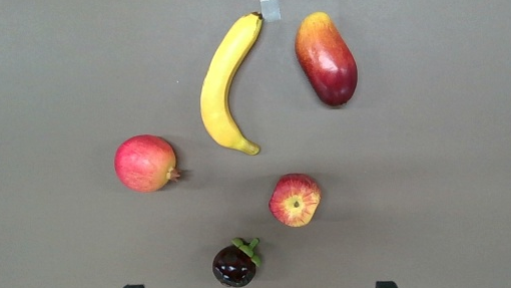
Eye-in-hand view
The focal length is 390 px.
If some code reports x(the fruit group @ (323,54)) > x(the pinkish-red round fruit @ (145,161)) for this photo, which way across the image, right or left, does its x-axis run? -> right
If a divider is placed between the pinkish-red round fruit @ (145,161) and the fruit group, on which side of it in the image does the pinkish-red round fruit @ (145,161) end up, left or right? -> left
